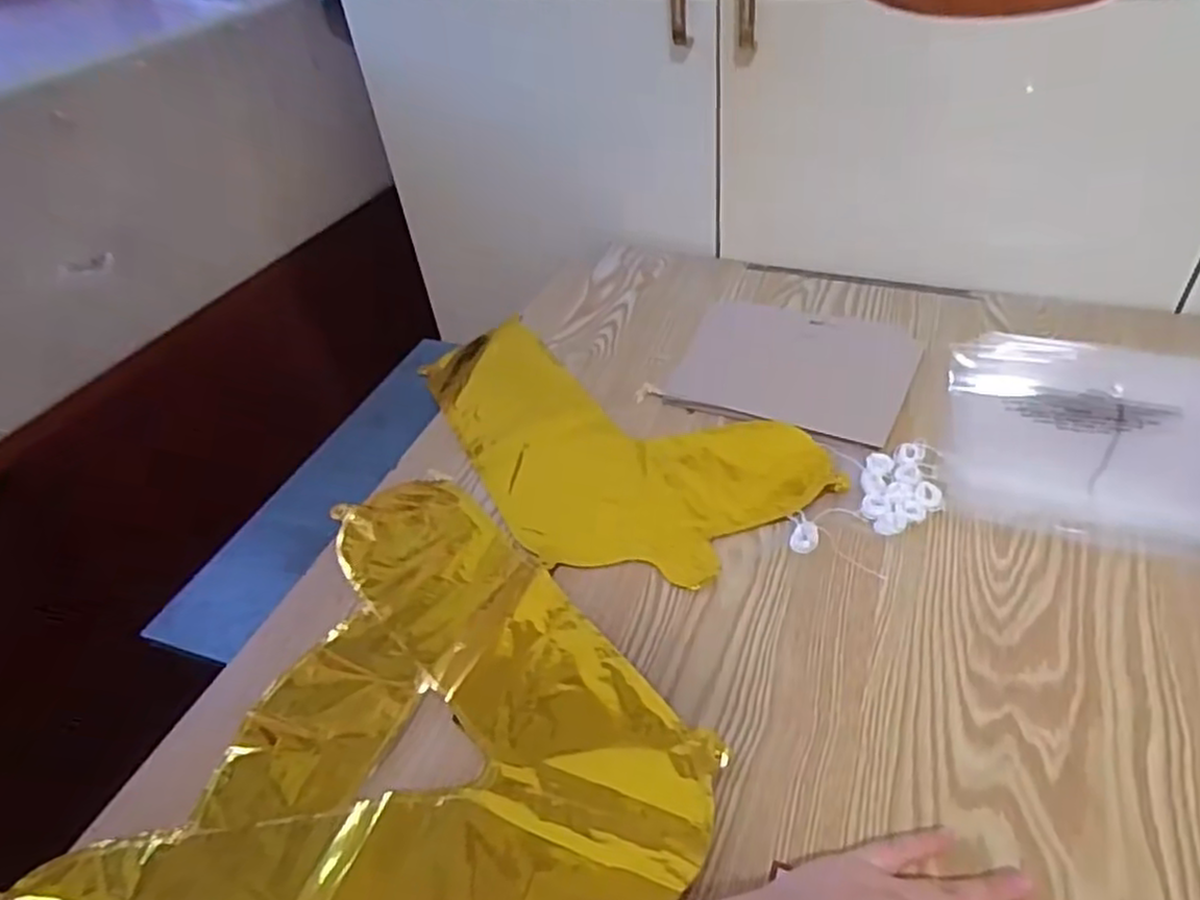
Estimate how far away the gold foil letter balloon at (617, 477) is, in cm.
63.7
